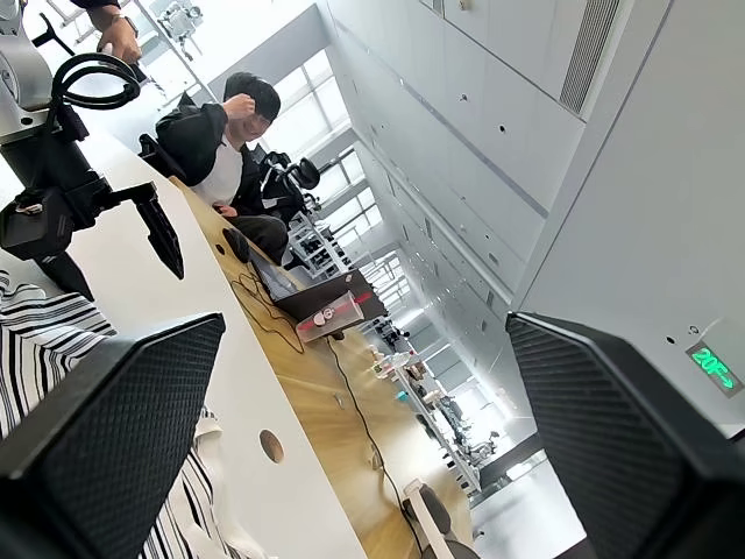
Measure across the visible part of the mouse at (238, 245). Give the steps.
Real span ≈ 9.2 cm
Endpoints: (229, 228), (248, 261)
Span in the image = sqrt((248 - 229)^2 + (261 - 228)^2) = 38 px
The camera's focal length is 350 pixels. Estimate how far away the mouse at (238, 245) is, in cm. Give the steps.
Depth = focal length * real span / span in the image = 350 * 9.2 / 38 = 84.7 cm
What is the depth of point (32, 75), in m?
0.241
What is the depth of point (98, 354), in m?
0.064
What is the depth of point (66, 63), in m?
0.238
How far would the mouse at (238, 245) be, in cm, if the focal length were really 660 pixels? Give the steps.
Depth = focal length * real span / span in the image = 660 * 9.2 / 38 = 159.8 cm
